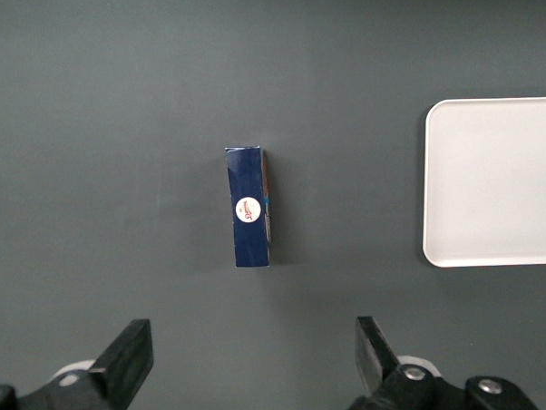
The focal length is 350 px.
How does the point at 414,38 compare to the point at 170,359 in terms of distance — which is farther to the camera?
the point at 170,359

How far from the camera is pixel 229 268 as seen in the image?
579 millimetres

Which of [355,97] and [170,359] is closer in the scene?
[355,97]

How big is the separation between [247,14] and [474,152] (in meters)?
0.411

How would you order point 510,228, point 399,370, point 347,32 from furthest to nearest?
point 510,228, point 347,32, point 399,370

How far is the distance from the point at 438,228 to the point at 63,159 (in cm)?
60.8

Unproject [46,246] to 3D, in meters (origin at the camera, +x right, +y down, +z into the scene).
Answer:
(-0.370, 0.068, 0.575)

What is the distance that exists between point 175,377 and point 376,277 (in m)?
0.385

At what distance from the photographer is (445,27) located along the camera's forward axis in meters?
0.527

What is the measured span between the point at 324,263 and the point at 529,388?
0.425 meters

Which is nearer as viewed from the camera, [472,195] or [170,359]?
[472,195]

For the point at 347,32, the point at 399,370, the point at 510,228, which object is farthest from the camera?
the point at 510,228

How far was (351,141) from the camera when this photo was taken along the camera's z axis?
1.807 ft

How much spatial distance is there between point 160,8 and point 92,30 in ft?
0.360

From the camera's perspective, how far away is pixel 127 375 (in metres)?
0.126

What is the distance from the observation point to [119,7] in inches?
20.69

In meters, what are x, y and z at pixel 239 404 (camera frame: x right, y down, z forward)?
(-0.058, 0.348, 0.611)

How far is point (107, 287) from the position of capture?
0.584 metres

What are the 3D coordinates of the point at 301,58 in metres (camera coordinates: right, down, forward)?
(0.044, -0.223, 0.534)

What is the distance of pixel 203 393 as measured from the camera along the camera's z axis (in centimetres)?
60.9

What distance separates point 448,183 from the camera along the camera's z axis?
556mm

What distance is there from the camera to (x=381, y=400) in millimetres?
86

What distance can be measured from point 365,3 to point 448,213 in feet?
1.147
